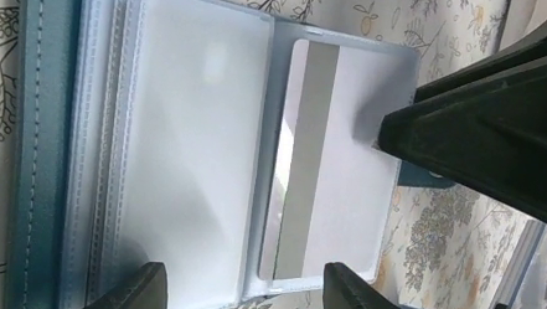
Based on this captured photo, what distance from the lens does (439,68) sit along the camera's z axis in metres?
0.323

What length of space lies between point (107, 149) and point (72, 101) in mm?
14

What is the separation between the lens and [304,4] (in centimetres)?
20.5

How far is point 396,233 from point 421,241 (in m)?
0.046

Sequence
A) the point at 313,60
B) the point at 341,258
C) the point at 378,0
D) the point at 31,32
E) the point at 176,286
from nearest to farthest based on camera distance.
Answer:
the point at 31,32, the point at 176,286, the point at 313,60, the point at 341,258, the point at 378,0

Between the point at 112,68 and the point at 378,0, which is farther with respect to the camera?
the point at 378,0

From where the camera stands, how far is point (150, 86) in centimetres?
13.5

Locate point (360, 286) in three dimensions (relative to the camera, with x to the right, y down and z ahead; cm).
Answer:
(1.9, 3.0, 11.9)

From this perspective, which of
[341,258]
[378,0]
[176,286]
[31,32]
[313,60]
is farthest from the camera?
[378,0]

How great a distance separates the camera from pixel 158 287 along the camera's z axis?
132 mm

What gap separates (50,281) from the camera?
12.8cm

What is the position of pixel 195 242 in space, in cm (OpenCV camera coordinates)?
(-2.4, 2.7, 15.8)

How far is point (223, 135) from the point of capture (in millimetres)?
160

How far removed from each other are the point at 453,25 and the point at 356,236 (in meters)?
0.172

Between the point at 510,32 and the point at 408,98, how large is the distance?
22.7 cm

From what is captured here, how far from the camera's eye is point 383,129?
0.194m

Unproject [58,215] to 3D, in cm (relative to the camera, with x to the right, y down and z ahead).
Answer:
(-5.2, 1.5, 12.6)

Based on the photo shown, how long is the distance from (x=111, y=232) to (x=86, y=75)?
4.0 cm

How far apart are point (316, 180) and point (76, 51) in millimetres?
102

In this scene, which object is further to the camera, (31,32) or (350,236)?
(350,236)

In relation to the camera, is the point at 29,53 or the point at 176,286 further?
the point at 176,286

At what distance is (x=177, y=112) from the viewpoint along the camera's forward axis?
14.4 centimetres

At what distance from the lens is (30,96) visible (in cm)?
11.9
